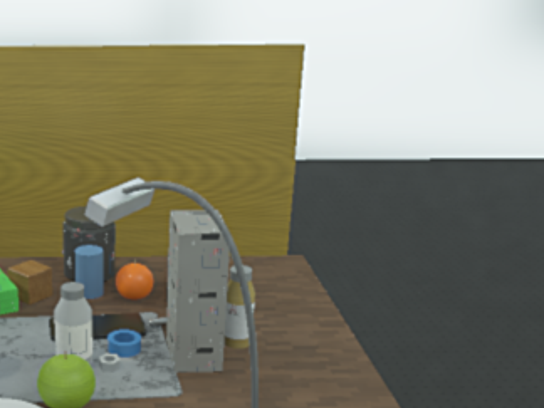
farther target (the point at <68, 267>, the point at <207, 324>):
the point at <68, 267>
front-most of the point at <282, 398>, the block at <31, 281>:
the point at <282, 398>
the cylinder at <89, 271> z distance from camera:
124 centimetres
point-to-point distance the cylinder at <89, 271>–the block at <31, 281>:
10 centimetres
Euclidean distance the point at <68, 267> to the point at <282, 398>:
47 centimetres
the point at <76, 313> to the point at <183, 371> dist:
17 centimetres
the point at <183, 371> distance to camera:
106 centimetres
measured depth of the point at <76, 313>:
101 centimetres
